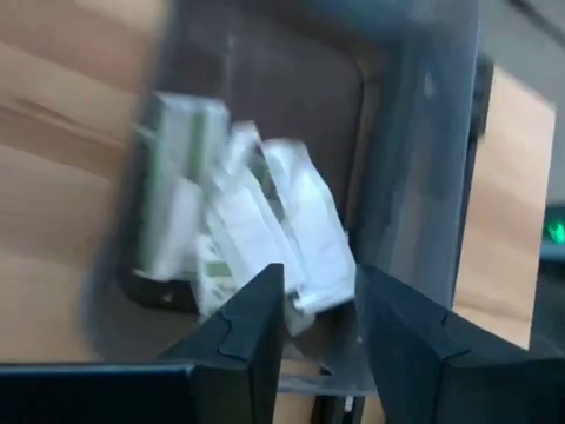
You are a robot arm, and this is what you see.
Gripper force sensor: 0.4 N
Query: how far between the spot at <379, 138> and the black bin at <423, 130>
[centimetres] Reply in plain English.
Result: roughly 2.7 centimeters
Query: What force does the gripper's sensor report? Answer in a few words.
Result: 0.4 N
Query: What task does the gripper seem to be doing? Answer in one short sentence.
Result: It seems to be picking up or placing small packets in a container.
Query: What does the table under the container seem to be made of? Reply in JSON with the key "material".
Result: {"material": "wood"}
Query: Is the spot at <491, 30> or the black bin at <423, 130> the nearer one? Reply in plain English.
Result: The black bin at <423, 130> is closer to the camera.
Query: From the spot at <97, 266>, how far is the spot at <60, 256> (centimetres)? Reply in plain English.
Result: Close to 1.6 centimeters.
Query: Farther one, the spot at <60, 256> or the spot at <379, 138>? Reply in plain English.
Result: The spot at <379, 138> is the farther one.
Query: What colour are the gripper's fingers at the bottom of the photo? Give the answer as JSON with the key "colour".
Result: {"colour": "black"}
